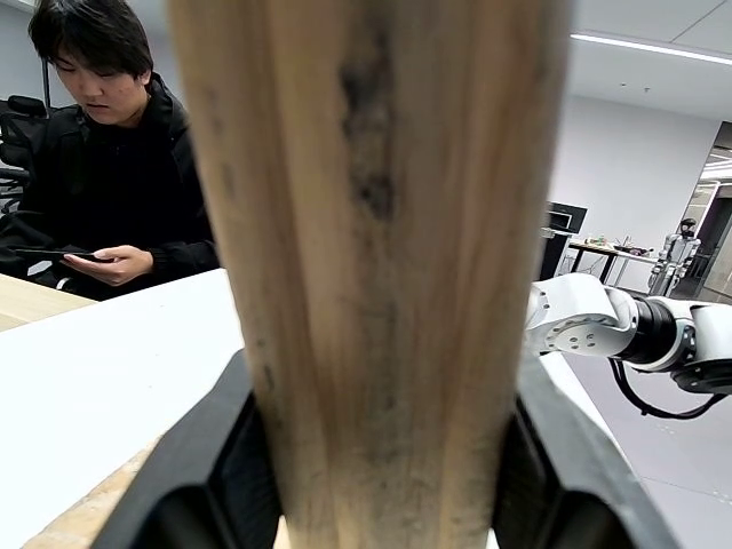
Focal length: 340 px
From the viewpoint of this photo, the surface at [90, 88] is 75.7 centimetres away.
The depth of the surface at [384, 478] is 6.5 centimetres.
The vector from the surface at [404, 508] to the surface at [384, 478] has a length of 0.9 centimetres.
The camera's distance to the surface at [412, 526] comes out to 7.0 centimetres.
